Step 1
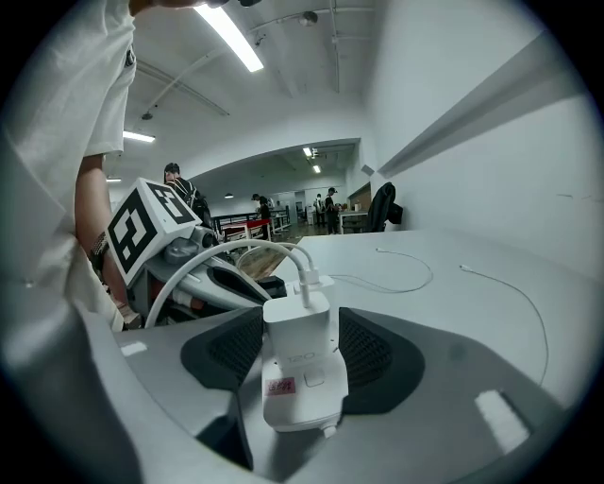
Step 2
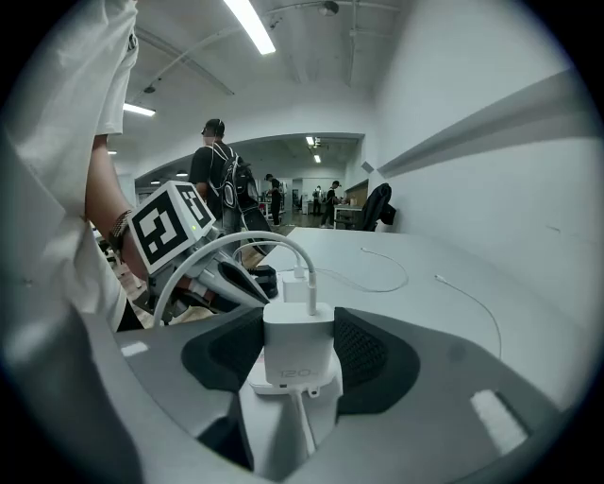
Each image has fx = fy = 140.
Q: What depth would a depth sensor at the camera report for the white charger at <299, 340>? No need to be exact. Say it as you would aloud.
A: Four inches.
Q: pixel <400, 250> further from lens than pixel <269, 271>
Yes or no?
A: Yes.
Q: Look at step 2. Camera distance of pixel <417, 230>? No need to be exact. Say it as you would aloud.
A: Forty-nine inches.
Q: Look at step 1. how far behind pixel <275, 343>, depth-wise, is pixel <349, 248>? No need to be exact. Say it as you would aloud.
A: Nineteen inches.
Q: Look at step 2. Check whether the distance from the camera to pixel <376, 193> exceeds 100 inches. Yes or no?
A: No.
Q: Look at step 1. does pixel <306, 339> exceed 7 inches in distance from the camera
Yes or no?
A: No.
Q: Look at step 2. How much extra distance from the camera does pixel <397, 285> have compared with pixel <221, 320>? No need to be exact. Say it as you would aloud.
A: Ten inches.
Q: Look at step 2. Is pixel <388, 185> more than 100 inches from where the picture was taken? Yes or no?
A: No.
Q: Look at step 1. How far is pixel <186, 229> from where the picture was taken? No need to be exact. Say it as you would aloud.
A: Five inches.
